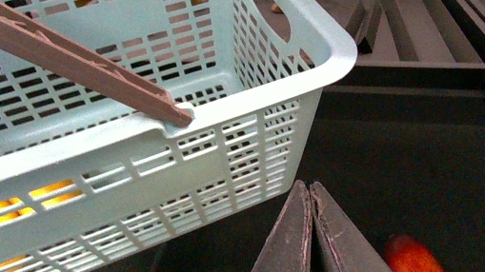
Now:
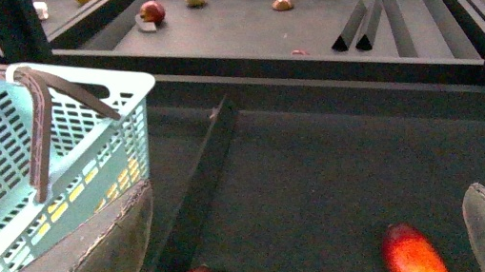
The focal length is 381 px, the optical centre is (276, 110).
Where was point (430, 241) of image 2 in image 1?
[432, 253]
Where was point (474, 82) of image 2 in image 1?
[475, 86]
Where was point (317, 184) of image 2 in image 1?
hidden
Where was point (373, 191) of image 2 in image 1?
[374, 199]
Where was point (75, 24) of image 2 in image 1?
hidden
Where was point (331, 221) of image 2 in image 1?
hidden
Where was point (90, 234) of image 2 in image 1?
on the gripper
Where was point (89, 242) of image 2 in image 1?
on the gripper
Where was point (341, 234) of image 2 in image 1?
hidden
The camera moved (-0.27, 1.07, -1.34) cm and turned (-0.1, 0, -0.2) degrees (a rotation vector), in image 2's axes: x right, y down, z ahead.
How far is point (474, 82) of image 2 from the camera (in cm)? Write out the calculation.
In image 1: (475, 86)
Lens distortion: small
With the camera's turn undone = (475, 86) rotated by (0.1, 0, 0.2) degrees = (475, 86)
Disparity in y = 86 - 82 = 4 px, too small to triangulate
Depth by eye: about 86.7 cm
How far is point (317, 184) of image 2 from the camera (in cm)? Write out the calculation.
In image 1: hidden, so can't triangulate
Depth by eye: about 67.5 cm
